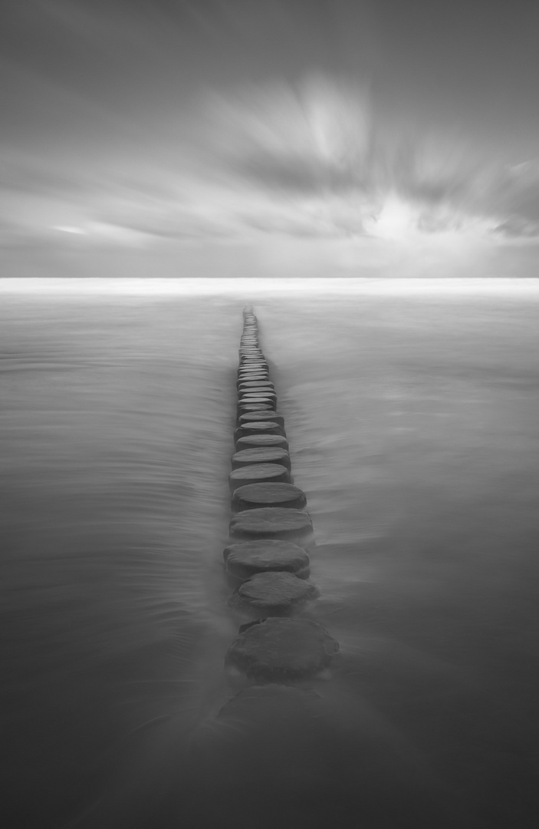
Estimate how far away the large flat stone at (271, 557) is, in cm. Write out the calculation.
Opposite edges: (224, 562), (308, 556)
Real size ~ 22.9 cm
Apparent size = sqrt((308 - 224)**2 + (562 - 556)**2) = 84 px
Focal length ~ 610 px
Depth = focal length * real size / apparent size = 610 * 22.9 / 84 = 166.3 cm
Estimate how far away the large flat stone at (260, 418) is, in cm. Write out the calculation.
Opposite edges: (237, 419), (283, 418)
Real size ~ 24.7 cm
Apparent size = sqrt((283 - 237)**2 + (419 - 418)**2) = 46 px
Depth = focal length * real size / apparent size = 610 * 24.7 / 46 = 327.5 cm
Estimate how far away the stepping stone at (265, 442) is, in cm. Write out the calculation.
Opposite edges: (236, 443), (287, 442)
Real size ~ 23.4 cm
Apparent size = sqrt((287 - 236)**2 + (443 - 442)**2) = 51 px
Depth = focal length * real size / apparent size = 610 * 23.4 / 51 = 279.9 cm
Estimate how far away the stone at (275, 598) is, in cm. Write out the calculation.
Opposite edges: (232, 601), (318, 591)
Real size ~ 21.4 cm
Apparent size = sqrt((318 - 232)**2 + (601 - 591)**2) = 87 px
Depth = focal length * real size / apparent size = 610 * 21.4 / 87 = 150.0 cm
